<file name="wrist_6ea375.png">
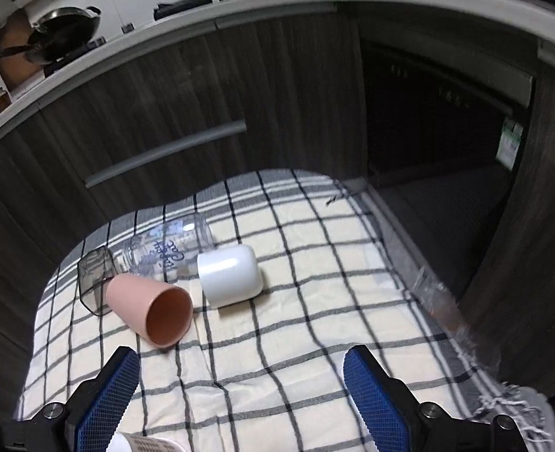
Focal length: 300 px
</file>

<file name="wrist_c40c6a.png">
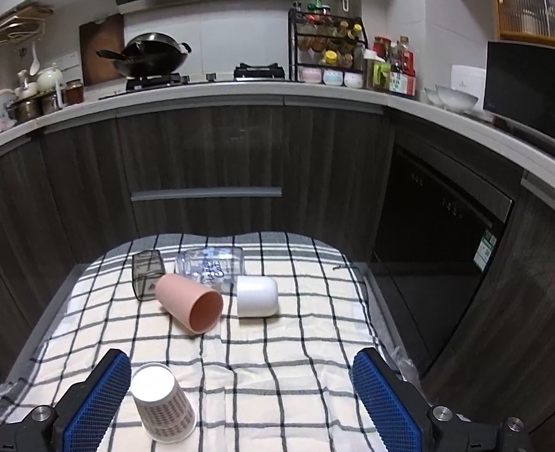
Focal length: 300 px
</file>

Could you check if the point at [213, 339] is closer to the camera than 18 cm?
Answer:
No.
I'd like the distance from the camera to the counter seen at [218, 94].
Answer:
89.4 cm.
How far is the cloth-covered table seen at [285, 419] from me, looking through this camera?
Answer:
31.2 cm.
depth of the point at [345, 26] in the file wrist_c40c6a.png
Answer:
108.8 cm.
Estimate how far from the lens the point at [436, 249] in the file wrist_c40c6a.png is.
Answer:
74.2 cm.
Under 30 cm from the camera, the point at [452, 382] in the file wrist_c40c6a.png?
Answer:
No.
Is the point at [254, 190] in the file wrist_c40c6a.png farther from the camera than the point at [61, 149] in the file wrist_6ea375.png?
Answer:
Yes.
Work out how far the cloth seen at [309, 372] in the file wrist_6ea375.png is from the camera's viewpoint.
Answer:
27.1 cm.
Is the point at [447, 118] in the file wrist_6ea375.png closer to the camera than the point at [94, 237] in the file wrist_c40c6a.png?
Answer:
Yes.
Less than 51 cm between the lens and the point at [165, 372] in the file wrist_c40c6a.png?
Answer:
Yes.
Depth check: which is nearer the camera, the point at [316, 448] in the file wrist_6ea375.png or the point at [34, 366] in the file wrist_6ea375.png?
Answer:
The point at [316, 448] in the file wrist_6ea375.png.
